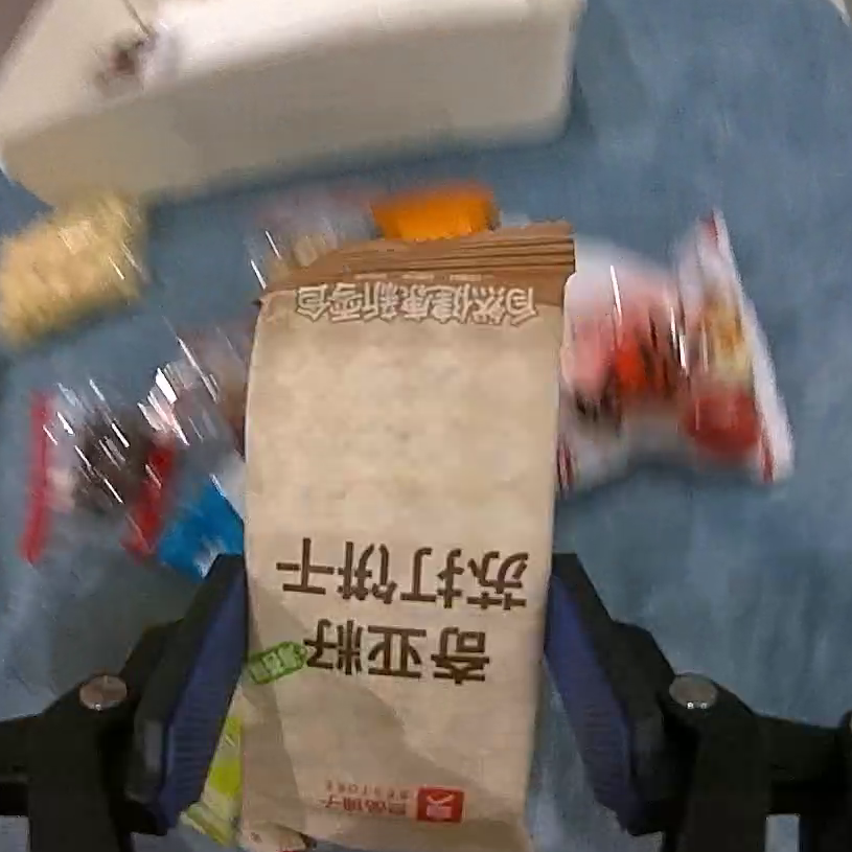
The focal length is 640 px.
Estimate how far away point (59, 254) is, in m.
0.299
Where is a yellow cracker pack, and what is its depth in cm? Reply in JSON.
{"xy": [70, 276], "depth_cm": 29.2}
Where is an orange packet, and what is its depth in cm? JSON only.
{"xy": [430, 212], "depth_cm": 26.9}
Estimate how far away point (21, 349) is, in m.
0.316
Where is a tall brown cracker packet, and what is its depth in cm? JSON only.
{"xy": [403, 547], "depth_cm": 11.0}
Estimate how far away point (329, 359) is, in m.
0.116
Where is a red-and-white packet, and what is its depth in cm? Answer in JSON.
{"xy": [676, 359], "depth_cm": 19.6}
